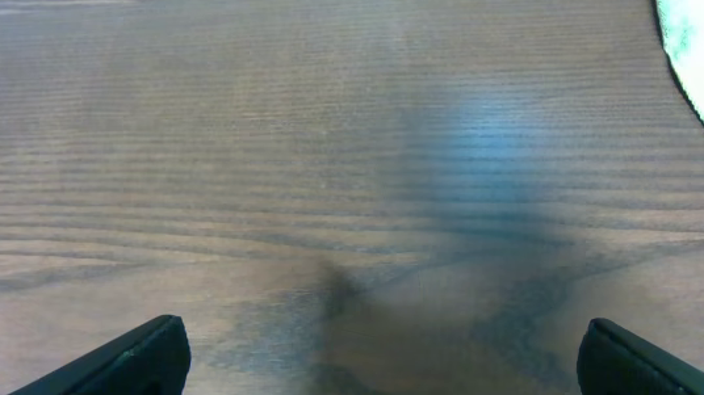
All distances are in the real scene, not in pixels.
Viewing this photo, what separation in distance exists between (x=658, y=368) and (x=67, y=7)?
1.234ft

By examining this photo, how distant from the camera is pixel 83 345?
0.194 meters

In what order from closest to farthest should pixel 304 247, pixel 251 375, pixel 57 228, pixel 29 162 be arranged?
pixel 251 375 → pixel 304 247 → pixel 57 228 → pixel 29 162

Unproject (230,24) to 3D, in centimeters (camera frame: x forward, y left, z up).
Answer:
(26.9, 7.6, 10.9)

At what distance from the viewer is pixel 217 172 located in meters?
0.222

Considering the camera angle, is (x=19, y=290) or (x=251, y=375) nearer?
(x=251, y=375)

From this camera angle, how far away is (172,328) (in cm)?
9.3

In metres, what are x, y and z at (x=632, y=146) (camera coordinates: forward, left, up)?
(0.191, -0.132, 0.024)

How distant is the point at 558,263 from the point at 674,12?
163 millimetres

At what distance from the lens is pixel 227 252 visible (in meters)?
0.201

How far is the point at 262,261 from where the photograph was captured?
0.197m

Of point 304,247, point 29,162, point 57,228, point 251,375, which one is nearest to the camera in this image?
point 251,375

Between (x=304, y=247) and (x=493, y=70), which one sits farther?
(x=493, y=70)

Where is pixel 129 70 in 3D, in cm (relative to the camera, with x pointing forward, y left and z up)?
(26.5, 13.5, 7.8)

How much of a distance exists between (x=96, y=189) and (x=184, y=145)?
0.164ft

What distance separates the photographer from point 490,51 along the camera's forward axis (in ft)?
0.748

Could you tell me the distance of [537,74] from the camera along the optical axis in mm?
217

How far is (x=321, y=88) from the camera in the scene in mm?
235

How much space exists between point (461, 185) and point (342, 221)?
5.8cm

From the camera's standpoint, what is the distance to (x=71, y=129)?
251 millimetres

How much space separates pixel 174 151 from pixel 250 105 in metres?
0.047

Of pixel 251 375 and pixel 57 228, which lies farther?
pixel 57 228

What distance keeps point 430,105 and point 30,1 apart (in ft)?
0.972
